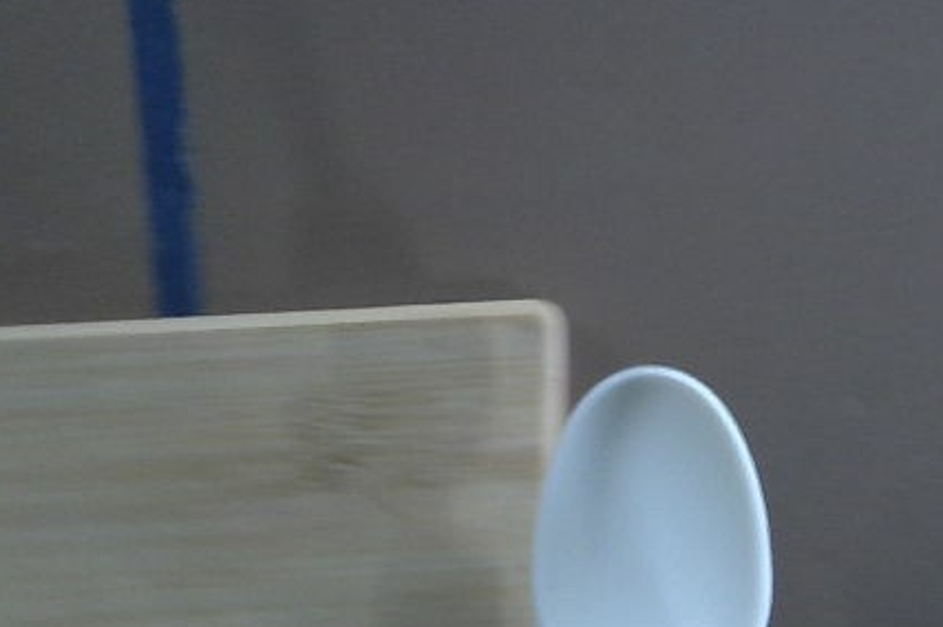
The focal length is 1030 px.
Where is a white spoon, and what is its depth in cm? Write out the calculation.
Position in the image: (652, 559)
Endpoints: (535, 590), (769, 590)
Size in pixels = 769 - 535 = 234 px
Real size ≈ 3.5 cm
Depth = focal length × real size / size in pixels = 1030 × 3.5 / 234 = 15.4 cm
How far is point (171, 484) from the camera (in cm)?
19.8
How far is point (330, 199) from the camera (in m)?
0.217
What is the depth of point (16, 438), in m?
0.196
